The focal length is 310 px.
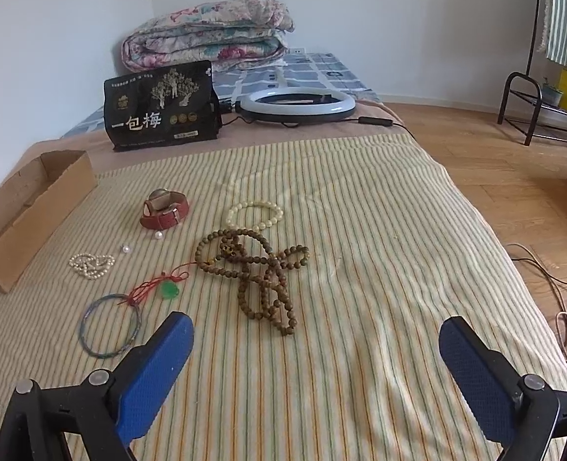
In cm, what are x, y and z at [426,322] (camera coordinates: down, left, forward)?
(7.7, -11.8, 22.6)

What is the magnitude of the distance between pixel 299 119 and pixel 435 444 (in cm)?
53.5

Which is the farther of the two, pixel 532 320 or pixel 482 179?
pixel 482 179

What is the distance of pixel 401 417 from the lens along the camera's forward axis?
0.17 meters

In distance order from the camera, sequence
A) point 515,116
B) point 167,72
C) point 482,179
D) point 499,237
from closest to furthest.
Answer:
point 167,72, point 499,237, point 482,179, point 515,116

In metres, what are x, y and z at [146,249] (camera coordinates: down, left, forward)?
(0.022, 0.154, 0.318)

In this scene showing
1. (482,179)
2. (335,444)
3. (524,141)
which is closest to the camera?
(335,444)

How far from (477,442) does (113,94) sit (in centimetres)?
72.1

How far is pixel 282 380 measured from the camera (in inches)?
8.00

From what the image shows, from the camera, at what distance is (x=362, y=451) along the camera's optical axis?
6.16 inches

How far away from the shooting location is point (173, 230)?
0.34 metres

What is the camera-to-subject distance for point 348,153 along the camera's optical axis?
445mm

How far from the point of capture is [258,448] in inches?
6.46

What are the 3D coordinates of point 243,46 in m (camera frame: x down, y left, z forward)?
(-0.760, 0.185, 1.094)

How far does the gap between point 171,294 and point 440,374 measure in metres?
0.24

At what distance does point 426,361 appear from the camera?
0.657 feet

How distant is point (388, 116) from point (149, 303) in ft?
1.95

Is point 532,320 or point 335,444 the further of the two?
point 532,320

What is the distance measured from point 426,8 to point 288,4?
0.81 meters

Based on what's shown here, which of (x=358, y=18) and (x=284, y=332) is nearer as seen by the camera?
(x=284, y=332)

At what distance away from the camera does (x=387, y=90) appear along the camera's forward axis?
164.7 centimetres

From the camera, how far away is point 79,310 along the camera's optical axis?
0.26m

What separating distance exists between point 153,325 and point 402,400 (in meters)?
0.21
